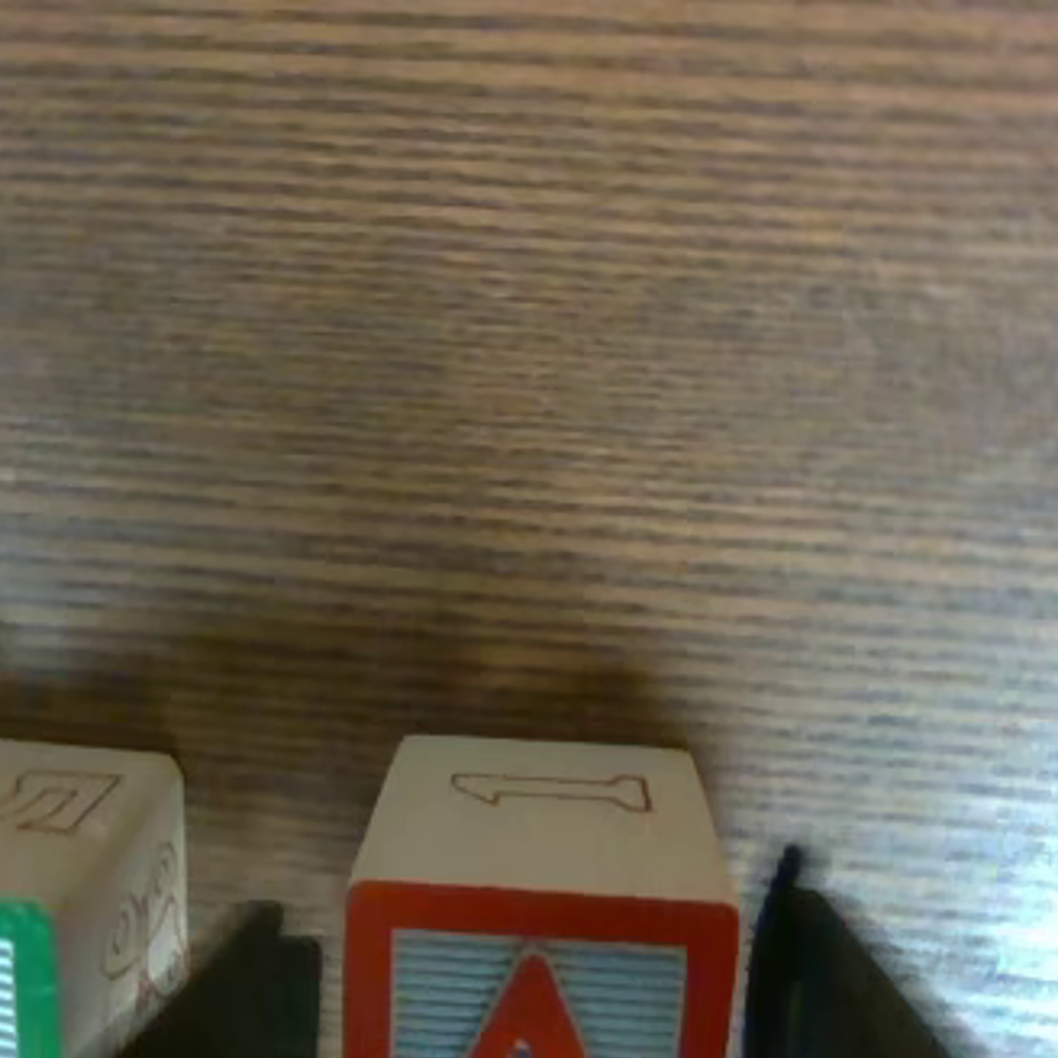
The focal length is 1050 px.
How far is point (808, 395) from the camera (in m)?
0.10
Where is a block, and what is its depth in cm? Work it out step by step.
Pixel: (540, 908)
Edges: (345, 946), (735, 959)
Apparent size = sqrt((735 - 345)^2 + (959 - 946)^2) = 390 px
Physical size: about 3.0 cm
Distance from the camera = focal length * physical size / apparent size = 1050 * 3.0 / 390 = 8.1 cm
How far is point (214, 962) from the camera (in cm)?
7.5
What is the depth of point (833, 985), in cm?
7.3
